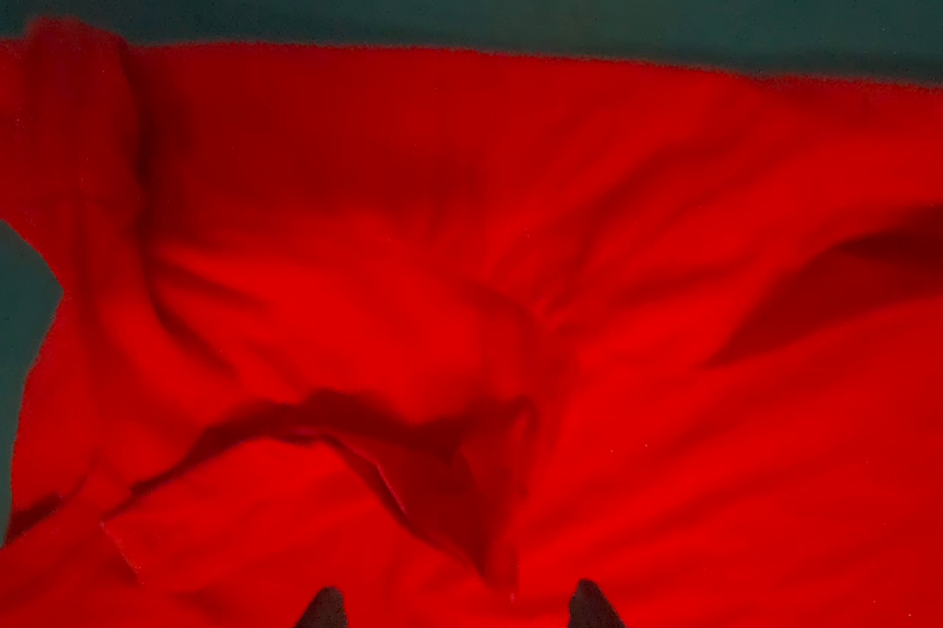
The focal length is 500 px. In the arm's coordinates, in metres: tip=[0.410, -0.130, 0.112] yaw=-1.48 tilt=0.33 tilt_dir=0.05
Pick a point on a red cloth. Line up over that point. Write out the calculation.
Red cloth: pixel (488, 329)
Going straight down, the gripper lands at: (446, 388)
Gap right in the picture ≈ 0.016 m
Gap up in the picture ≈ 0.022 m
Picture right, in the arm's axes = (cos(yaw), sin(yaw)) = (cos(-1.48), sin(-1.48)) = (0.091, -0.996)
Picture up, in the arm's axes = (-sin(yaw), cos(yaw)) = (0.996, 0.091)
Move = gap right * picture right + gap up * picture up = 0.016 * (0.091, -0.996) + 0.022 * (0.996, 0.091) = (0.023, -0.014) m
New position = tip + move = (0.410, -0.130) + (0.023, -0.014) = (0.433, -0.144) m
Length of the move = sqrt(0.023^2 + (-0.014)^2) = 0.027 m
Lined up to begin with (within 0.02 m)? 0.027 >= 0.02, so no
